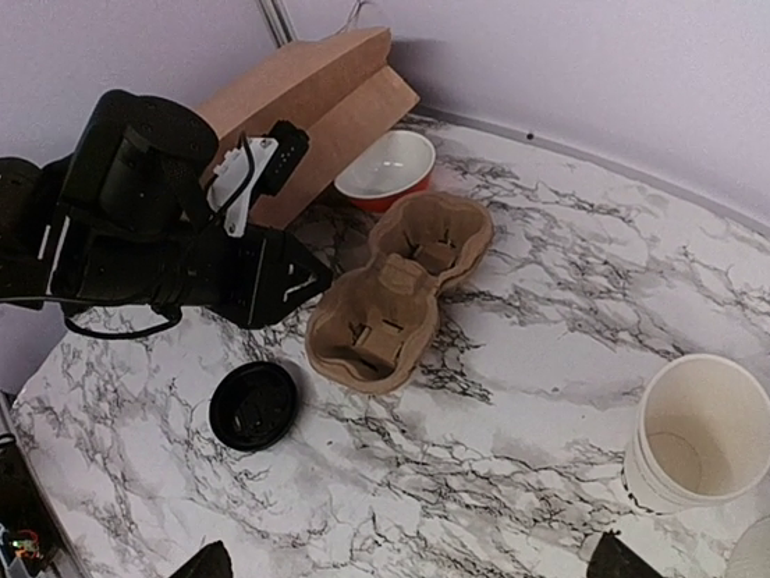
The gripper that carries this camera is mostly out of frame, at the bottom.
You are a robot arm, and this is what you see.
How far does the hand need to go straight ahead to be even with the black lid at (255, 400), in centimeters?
30.9 centimeters

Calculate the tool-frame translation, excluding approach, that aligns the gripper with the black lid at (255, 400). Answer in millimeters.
Left: 144 millimeters, then down: 168 millimeters

